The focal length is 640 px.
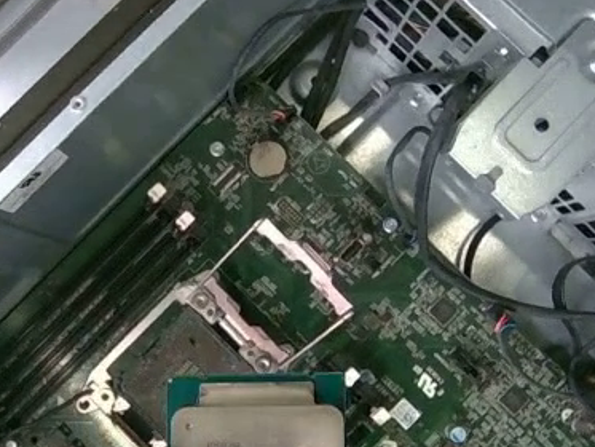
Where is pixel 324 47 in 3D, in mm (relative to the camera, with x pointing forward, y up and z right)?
(368, 100, 15)

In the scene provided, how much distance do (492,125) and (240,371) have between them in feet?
0.55

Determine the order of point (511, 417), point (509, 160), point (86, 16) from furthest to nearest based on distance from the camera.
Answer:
point (86, 16)
point (511, 417)
point (509, 160)

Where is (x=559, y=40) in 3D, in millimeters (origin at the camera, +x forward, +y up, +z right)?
(279, 76, 108)

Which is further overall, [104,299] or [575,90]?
[104,299]

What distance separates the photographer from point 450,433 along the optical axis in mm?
331

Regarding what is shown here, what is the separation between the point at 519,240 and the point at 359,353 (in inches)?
4.37

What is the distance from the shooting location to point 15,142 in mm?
184

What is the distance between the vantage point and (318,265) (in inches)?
13.12

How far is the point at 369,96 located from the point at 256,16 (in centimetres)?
10.1

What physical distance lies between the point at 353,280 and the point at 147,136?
131 millimetres

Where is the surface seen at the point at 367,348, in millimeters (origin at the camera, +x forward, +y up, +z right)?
(338, -66, 36)

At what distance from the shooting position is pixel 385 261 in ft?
1.13

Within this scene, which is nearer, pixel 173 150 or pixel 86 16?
pixel 173 150

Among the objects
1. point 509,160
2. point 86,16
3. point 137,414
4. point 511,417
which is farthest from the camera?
point 86,16

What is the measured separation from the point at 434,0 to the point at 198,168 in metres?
0.14

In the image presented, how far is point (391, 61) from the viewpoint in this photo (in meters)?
0.37

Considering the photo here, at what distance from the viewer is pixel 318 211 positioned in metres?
0.34

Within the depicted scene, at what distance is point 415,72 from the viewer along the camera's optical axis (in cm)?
35.8

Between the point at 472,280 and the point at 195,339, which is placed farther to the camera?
the point at 472,280

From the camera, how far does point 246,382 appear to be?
6.54 inches

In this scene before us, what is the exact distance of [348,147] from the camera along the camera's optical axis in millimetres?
362

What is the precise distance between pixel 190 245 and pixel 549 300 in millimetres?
199
